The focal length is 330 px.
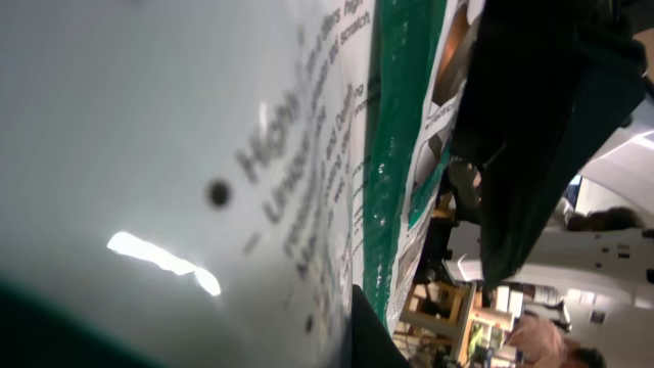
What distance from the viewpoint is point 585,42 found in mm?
109

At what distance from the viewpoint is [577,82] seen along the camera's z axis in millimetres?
111

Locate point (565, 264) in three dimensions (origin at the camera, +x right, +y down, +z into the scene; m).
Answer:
(0.247, 0.084, 0.344)

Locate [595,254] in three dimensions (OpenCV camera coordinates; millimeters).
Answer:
(272, 71, 336)

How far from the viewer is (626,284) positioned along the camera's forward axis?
12.22 inches

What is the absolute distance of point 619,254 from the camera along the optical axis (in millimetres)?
327

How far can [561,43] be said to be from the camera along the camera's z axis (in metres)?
0.111

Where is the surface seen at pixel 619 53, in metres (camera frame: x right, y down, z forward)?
(0.096, -0.043, 0.108)

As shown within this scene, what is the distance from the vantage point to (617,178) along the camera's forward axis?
221 mm

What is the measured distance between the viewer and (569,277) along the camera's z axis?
33.9 centimetres

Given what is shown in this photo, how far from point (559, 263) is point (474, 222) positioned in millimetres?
99

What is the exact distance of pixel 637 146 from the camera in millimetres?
202

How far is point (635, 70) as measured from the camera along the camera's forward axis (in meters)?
0.104

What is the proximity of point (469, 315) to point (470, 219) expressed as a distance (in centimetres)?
144.9

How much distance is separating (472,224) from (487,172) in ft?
0.942
